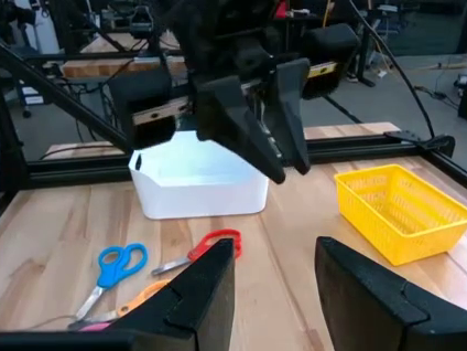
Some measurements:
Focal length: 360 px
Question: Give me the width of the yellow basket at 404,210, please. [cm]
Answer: 17.3 cm.

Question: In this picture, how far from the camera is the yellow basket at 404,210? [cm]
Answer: 51.1 cm.

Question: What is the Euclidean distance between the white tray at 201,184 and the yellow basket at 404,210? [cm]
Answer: 29.0 cm.

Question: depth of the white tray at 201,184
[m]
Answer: 0.479 m.

